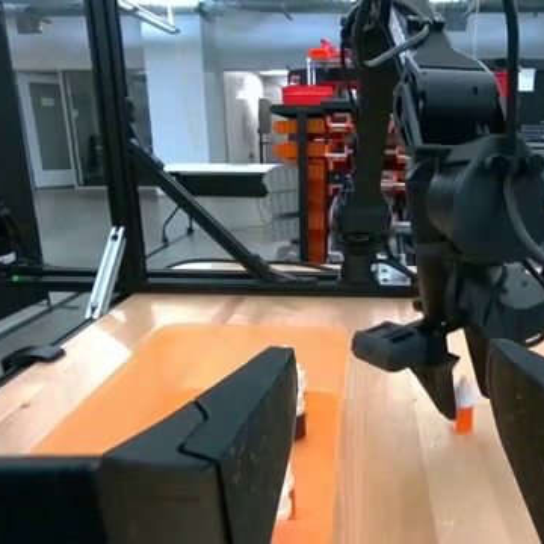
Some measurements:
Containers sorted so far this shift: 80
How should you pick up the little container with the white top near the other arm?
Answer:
Grip its sides gently, keeping it upright
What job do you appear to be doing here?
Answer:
Handling small white-capped containers
I need the approach-axis distance from the fingertips to the bottle at (464, 408). In inches, please. Leave out the unit.
Answer:
10.3
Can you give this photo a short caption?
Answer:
Robot arms at a wooden workbench
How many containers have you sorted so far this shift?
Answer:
I have sorted 80 containers so far this shift.
The bottle at (464, 408) is to the right of the end effector, true? Yes or no?
Answer:
Yes
How far vertically does the bottle at (464, 408) sit from the gripper's forward line, in the gripper's own frame? In inches, please. Leave out the unit. Use signs: + is up.
Answer:
-8.0
